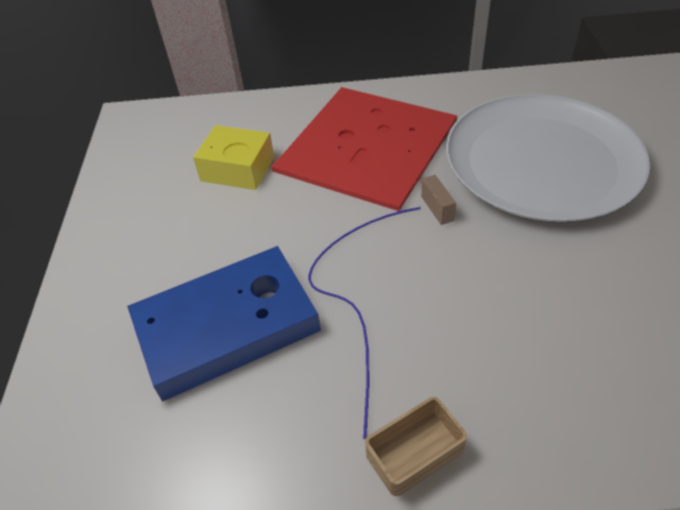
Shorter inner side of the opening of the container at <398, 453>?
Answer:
46 mm.
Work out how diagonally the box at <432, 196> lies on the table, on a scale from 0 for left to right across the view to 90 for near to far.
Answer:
70 degrees.
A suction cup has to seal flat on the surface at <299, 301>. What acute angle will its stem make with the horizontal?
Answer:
90 degrees.
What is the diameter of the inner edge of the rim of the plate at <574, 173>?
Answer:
262 mm.
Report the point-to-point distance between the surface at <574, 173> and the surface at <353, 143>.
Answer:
311 mm.
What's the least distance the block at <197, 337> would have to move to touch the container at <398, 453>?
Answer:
146 mm.
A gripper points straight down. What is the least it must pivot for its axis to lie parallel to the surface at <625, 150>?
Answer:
66 degrees.
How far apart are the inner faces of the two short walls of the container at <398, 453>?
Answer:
79 mm.
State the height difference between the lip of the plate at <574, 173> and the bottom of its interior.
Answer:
20 mm.
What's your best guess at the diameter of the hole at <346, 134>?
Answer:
24 mm.
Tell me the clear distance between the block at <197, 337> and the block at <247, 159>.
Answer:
144 mm.
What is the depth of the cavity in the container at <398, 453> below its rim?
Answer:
28 mm.
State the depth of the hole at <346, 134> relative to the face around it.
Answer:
7 mm.
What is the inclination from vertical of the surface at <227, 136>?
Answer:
90 degrees.
